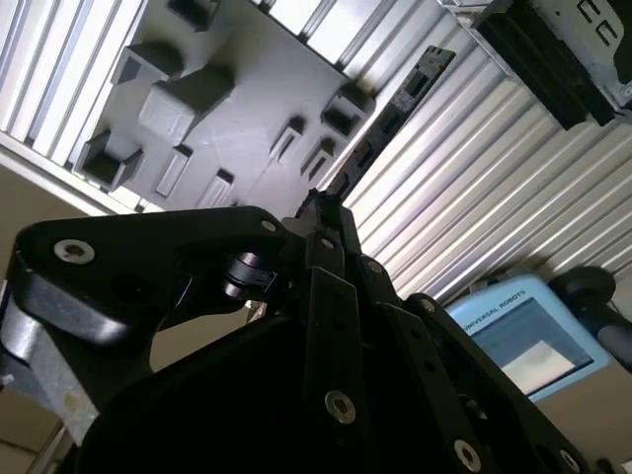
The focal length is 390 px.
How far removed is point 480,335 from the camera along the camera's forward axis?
0.455m

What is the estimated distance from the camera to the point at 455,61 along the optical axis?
344 millimetres

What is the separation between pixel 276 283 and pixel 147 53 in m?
0.288

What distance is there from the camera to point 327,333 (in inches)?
3.06

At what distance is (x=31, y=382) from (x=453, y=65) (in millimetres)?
371

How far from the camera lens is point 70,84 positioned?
1.174ft

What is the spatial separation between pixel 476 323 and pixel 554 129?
0.220 meters

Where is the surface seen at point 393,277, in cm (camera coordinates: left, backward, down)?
(-9.3, -46.3, 4.9)

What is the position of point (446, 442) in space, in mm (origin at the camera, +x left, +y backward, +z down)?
(-21, -62, 33)

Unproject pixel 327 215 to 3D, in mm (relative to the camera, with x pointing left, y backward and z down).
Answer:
(-5, -146, -8)

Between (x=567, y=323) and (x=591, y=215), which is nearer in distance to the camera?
(x=591, y=215)

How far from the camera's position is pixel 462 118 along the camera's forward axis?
1.209ft

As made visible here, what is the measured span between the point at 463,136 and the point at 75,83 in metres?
0.369

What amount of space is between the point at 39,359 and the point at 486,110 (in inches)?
15.31

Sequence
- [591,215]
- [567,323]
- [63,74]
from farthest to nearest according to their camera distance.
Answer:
[567,323] > [591,215] > [63,74]

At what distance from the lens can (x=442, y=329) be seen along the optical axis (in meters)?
0.104

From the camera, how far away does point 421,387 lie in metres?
0.073

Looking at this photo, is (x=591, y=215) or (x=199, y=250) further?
(x=591, y=215)

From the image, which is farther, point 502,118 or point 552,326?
point 552,326

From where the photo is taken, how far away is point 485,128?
373 millimetres

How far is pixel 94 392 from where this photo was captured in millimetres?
61

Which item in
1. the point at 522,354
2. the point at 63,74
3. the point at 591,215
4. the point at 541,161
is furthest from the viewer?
the point at 522,354

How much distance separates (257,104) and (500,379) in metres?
0.324
